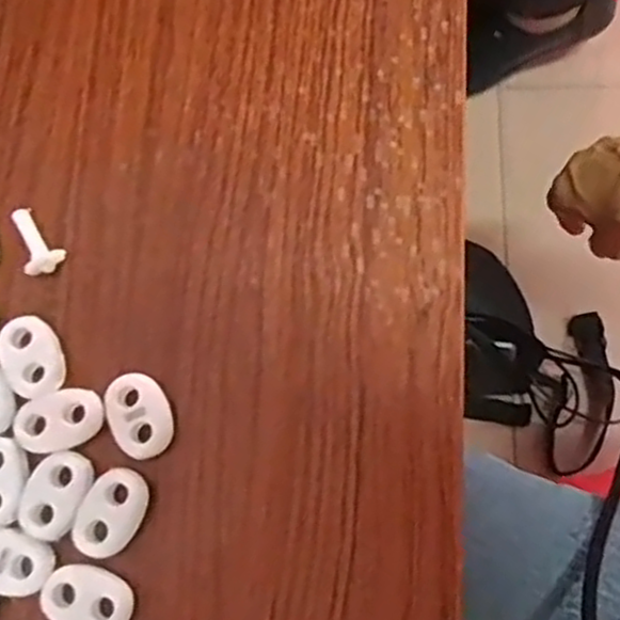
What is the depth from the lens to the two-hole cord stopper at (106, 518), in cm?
19.8
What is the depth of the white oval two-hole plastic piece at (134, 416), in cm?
20.6
